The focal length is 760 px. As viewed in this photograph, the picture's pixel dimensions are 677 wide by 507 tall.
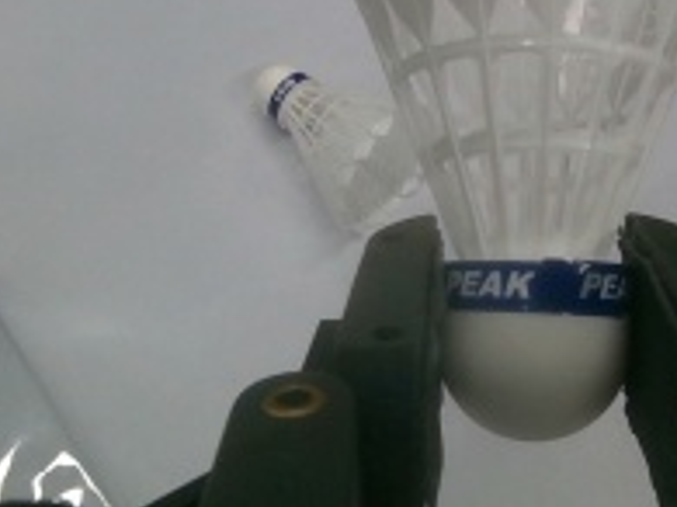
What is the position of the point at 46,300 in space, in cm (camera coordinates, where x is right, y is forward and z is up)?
(-10.7, 30.3, -1.7)

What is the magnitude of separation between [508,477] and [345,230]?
0.12 meters

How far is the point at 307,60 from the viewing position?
366mm

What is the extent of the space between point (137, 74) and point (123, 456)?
0.16 metres

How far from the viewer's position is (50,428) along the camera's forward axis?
0.28 metres

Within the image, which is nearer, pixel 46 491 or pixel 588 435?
pixel 46 491

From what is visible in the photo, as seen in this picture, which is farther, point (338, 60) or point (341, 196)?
point (338, 60)

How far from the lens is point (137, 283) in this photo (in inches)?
12.24

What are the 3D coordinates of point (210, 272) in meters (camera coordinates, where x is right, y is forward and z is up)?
(-0.050, 0.318, -0.007)

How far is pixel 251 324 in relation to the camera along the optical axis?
31.2 cm

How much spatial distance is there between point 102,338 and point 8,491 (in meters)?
0.06

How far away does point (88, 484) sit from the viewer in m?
0.28

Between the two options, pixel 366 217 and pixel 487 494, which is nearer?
pixel 487 494

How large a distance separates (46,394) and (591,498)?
0.22 metres

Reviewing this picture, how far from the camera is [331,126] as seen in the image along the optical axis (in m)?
0.31

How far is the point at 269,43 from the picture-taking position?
366mm

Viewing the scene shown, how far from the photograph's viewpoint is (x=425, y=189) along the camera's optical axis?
1.149ft
